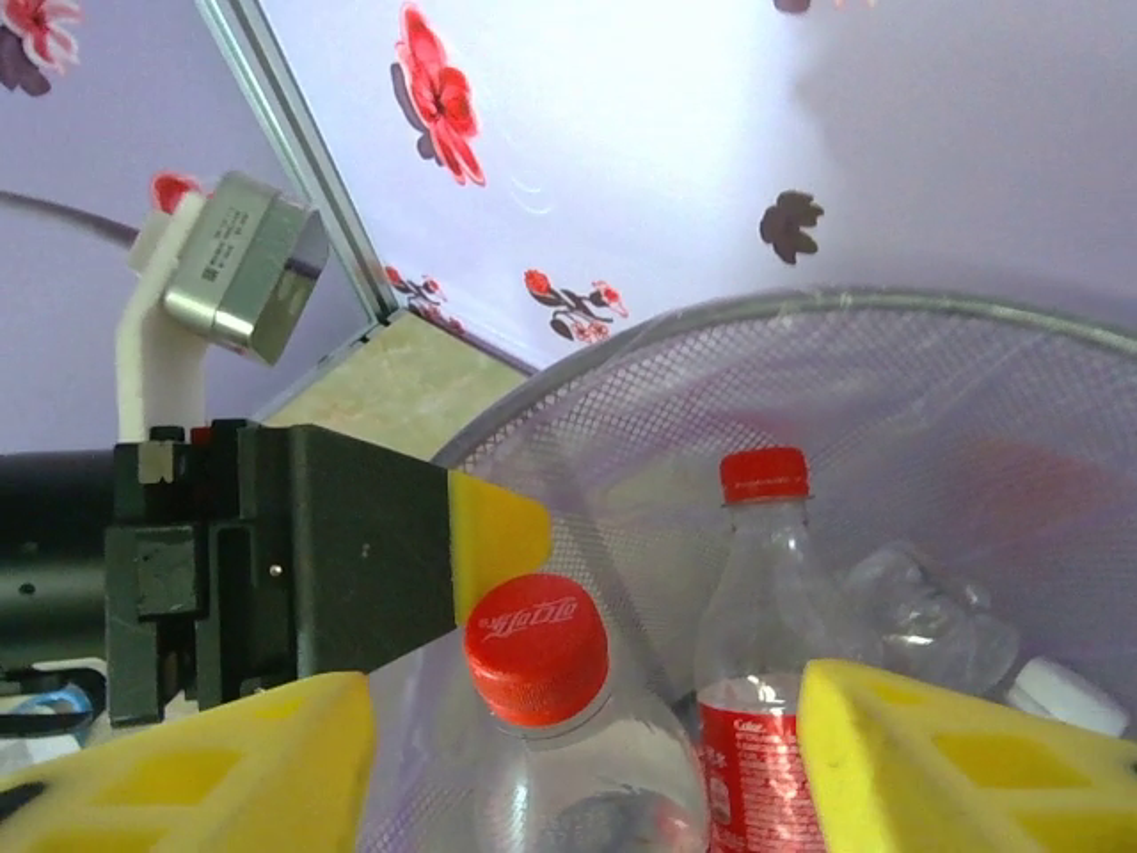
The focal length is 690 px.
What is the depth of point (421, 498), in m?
0.16
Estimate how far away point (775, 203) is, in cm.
34.1
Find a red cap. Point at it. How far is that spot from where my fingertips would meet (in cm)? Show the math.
Where the fingertips would meet: at (586, 698), depth ≈ 9.3 cm
Red cap: at (771, 471), depth ≈ 23.0 cm
Ahead = object depth − fingertip depth = 23.0 − 9.3 = 13.7 cm
Right of the fingertips ≈ 6.4 cm
Down from the fingertips ≈ -2.2 cm
Distance = √(ahead² + right² + down²) = √(13.7² + 6.4² + (-2.2)²) = 15.3 cm
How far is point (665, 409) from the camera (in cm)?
23.2
